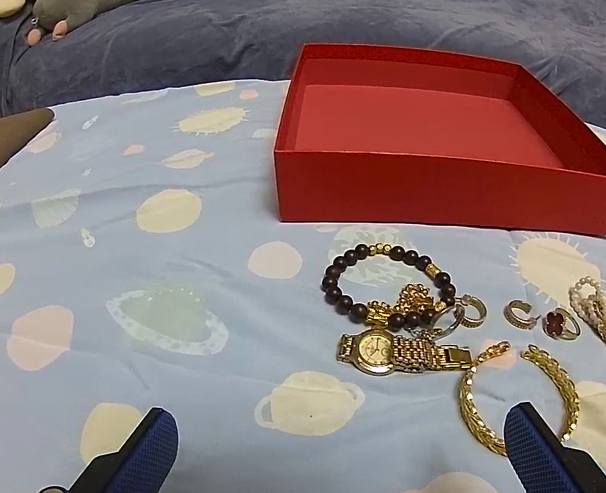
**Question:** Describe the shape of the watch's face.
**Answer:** The watch's face is round.

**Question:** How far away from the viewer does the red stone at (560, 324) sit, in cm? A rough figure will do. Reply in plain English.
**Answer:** From the lens, the red stone at (560, 324) is about 18 centimeters away.

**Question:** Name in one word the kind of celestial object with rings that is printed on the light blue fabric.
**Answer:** Planets

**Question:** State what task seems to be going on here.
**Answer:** Jewelry laid out on the fabric seems to be getting sorted or put away into the red box.

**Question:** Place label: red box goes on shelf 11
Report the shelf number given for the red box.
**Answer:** The red box goes on shelf 11.

